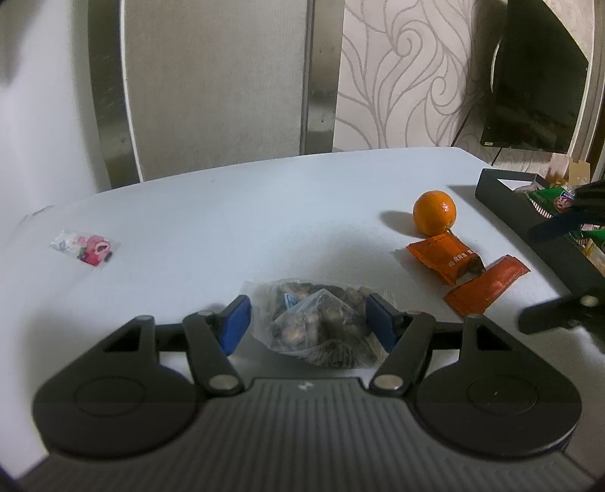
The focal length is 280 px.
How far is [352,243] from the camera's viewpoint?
0.245m

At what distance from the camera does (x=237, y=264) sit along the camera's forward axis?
8.46 inches

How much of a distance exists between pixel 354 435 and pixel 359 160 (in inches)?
15.64

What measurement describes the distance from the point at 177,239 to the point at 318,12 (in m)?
0.382

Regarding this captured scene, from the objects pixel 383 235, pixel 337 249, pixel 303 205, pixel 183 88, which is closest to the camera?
pixel 337 249

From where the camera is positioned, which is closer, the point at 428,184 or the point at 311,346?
the point at 311,346

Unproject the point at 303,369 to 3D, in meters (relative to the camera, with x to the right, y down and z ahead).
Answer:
(-0.002, 0.077, 0.147)

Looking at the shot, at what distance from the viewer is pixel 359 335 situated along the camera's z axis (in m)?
0.124

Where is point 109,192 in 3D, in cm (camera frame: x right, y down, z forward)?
(-26.0, -5.4, 30.0)

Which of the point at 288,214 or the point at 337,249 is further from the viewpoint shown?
the point at 288,214

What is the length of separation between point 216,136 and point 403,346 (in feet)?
1.370

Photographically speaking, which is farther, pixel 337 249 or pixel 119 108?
pixel 119 108

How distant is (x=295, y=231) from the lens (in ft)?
0.837

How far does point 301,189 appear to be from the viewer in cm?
32.0

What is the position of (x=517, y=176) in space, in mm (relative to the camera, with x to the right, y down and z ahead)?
(329, -90, 345)

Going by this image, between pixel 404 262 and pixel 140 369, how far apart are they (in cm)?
21.3

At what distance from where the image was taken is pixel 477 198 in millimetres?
340

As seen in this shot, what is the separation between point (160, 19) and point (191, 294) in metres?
0.371

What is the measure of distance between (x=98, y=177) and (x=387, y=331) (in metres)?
0.522

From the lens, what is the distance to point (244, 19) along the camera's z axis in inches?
12.36

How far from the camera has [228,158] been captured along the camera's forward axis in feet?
1.437

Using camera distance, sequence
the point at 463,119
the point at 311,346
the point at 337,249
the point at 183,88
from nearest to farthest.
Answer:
the point at 311,346
the point at 337,249
the point at 183,88
the point at 463,119

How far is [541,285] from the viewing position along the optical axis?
206 millimetres
